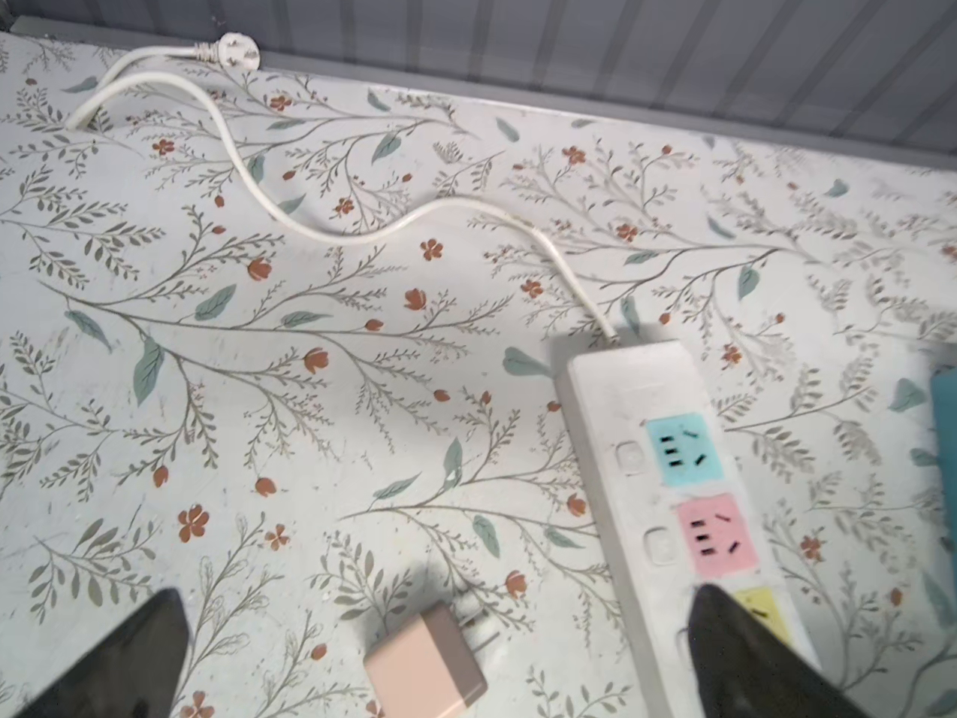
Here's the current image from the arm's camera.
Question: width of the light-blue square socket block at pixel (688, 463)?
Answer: Approximately 35 mm

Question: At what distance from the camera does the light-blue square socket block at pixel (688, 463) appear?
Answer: Approximately 274 mm

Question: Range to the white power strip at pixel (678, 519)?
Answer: Approximately 262 mm

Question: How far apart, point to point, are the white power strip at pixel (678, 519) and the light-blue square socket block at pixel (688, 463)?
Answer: Approximately 29 mm

